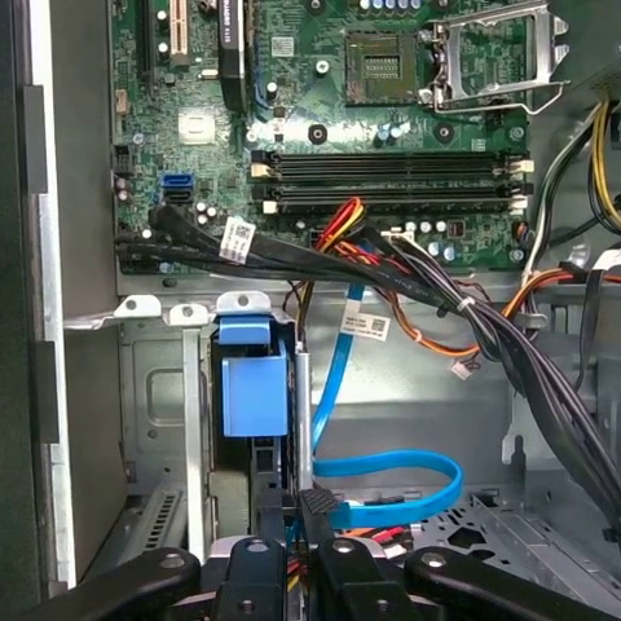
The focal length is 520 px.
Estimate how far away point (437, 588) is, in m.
0.101
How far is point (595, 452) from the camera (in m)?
0.207
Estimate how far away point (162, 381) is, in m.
0.322
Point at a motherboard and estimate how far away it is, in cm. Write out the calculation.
Location: (263, 110)
Endpoints: (114, 135), (527, 135)
Apparent size = 527 - 114 = 413 px
True size ≈ 24.2 cm
Distance = focal length · true size / apparent size = 520 · 24.2 / 413 = 30.5 cm
